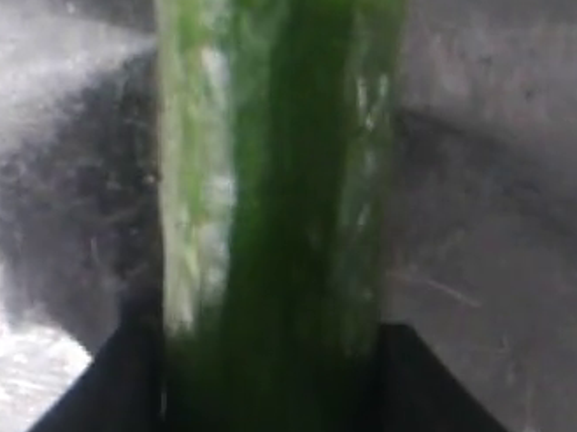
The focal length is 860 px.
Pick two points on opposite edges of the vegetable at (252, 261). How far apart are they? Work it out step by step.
Actual size ≈ 2.5 cm
Edge pixels: (165, 261), (379, 261)
Size in the image = 379 - 165 = 214 px
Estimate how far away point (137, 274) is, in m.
0.112
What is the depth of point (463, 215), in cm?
11.9
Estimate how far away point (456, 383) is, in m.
0.098
